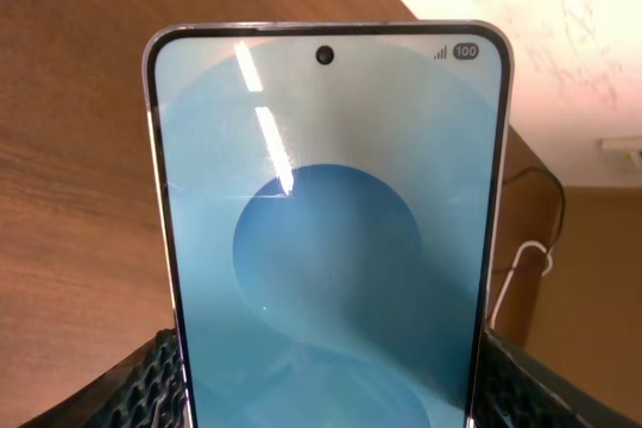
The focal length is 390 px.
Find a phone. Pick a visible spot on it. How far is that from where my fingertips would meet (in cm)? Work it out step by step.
Where the fingertips would meet: pixel (328, 351), depth ≈ 9.5 cm
Phone: pixel (327, 125), depth ≈ 7.8 cm
Forward = object depth - fingertip depth = 7.8 - 9.5 = -1.7 cm
Right of the fingertips ≈ 0.0 cm
Down from the fingertips ≈ -5.2 cm
Straight-line distance = sqrt(forward^2 + right^2 + down^2) = sqrt((-1.7)^2 + 0.0^2 + (-5.2)^2) = 5.5 cm
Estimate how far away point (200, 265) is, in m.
0.086
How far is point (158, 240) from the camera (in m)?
0.372
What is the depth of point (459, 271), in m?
0.085
